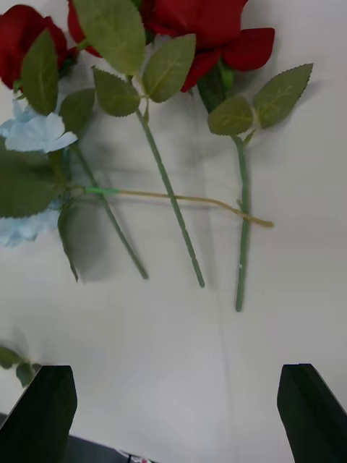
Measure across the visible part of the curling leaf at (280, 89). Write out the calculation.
True size ≈ 2.9 cm
Edges: (271, 79), (295, 104)
Apparent size = √((295 − 271)² + (104 − 79)²) = 35 px
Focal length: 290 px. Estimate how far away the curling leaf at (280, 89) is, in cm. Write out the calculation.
Distance = focal length × true size / apparent size = 290 × 2.9 / 35 = 24.0 cm
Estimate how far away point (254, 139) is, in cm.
25.8
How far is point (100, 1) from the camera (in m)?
0.21
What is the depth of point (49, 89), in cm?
27.9
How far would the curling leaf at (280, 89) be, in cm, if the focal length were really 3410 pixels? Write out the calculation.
Distance = focal length × true size / apparent size = 3410 × 2.9 / 35 = 282.5 cm
